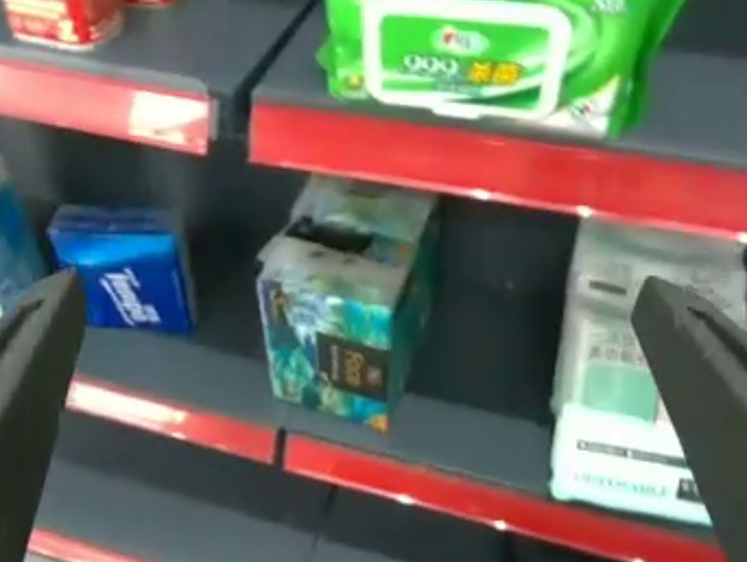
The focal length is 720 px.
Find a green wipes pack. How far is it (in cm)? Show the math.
Position in the image: (499, 22)
Endpoints: (330, 30), (665, 30)
Span in pixels = 665 − 330 = 335 px
Real span ≈ 18.6 cm
Distance from the camera = focal length × real span / span in pixels = 720 × 18.6 / 335 = 40.0 cm
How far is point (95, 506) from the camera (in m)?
1.075
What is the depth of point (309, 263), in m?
0.652
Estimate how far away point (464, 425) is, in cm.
76.7
